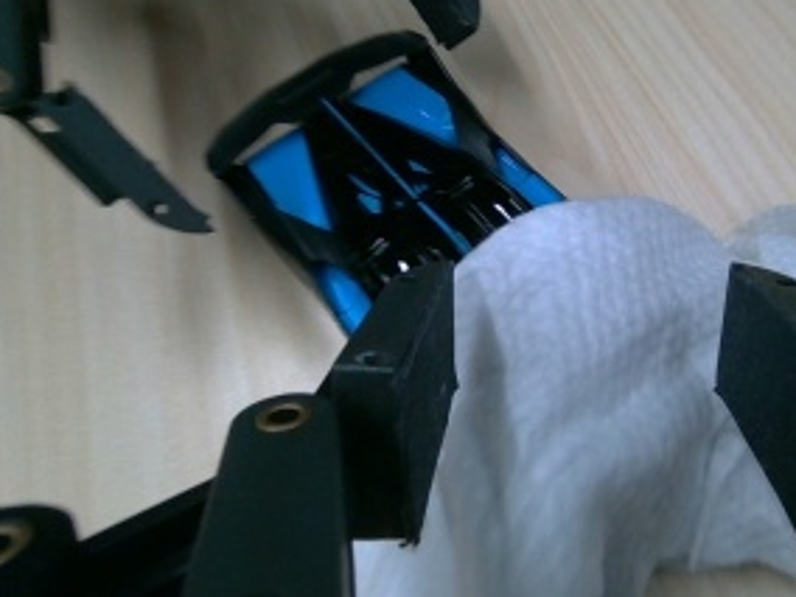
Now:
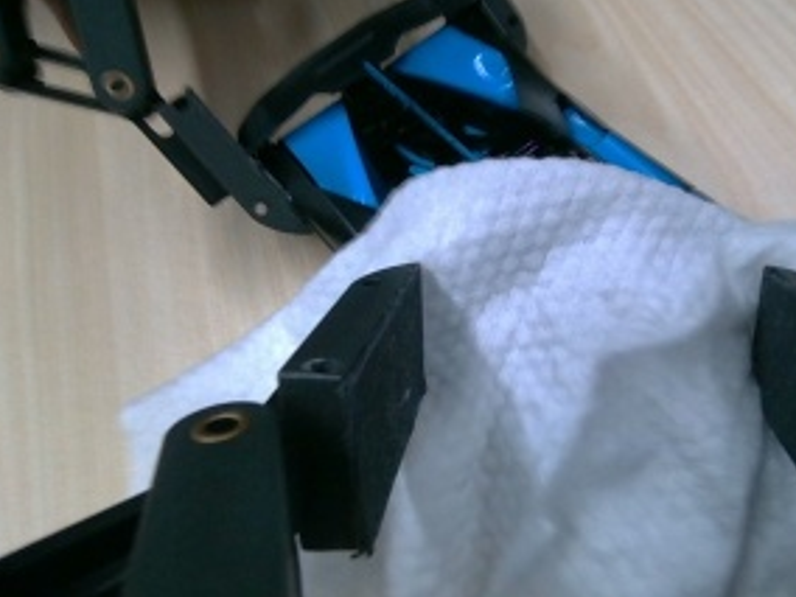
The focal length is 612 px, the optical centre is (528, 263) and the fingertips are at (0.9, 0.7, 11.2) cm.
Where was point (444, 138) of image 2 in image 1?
[388, 173]
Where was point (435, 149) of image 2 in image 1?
[382, 182]
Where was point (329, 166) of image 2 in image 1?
[287, 190]
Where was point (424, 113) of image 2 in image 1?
[372, 148]
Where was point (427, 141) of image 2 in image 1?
[375, 173]
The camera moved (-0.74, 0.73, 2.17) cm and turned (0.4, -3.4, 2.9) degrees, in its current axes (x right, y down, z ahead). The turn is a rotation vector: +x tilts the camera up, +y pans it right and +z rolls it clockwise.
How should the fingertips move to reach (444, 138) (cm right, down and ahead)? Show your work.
Match in image 1: (388, 173)
Lens distortion: small
Corrected for the turn = (388, 173) rotated by (-0.4, 3.4, -2.9) degrees = (422, 185)
Disparity in y = 185 - 138 = 47 px
Pixels from centre = 185 - 263 = -78 px
Depth = (focal length · move down - pixels from centre · move ahead) / disparity = (612 · 0.73 - (-78) · 2.17) / 47 = (446.76 - (-169.26)) / 47 = 616.02 / 47 = 13.1 cm
Right of the camera = (x - centre x) · depth / focal length = (444 - 528) · 13.1 / 612 = -1.8 cm
Down from the camera = (y - centre y) · depth / focal length = (138 - 263) · 13.1 / 612 = -2.7 cm
Offset = (right, down, depth) - fingertips = (-1.8, -2.7, 13.1) - (0.9, 0.7, 11.2) = (-2.7, -3.4, 1.9) cm
Would closing now pinch that exact spot? no
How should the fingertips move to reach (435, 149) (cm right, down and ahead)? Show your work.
Match in image 1: (382, 182)
Lens distortion: small
Corrected for the turn = (382, 182) rotated by (-0.4, 3.4, -2.9) degrees = (416, 194)
Disparity in y = 194 - 149 = 45 px
Pixels from centre = 194 - 263 = -69 px
Depth = (focal length · move down - pixels from centre · move ahead) / disparity = (612 · 0.73 - (-69) · 2.17) / 45 = (446.76 - (-149.73)) / 45 = 596.49 / 45 = 13.3 cm
Right of the camera = (x - centre x) · depth / focal length = (435 - 528) · 13.3 / 612 = -2.0 cm
Down from the camera = (y - centre y) · depth / focal length = (149 - 263) · 13.3 / 612 = -2.5 cm
Offset = (right, down, depth) - fingertips = (-2.0, -2.5, 13.3) - (0.9, 0.7, 11.2) = (-2.9, -3.2, 2.1) cm
Would closing now pinch that exact spot? no
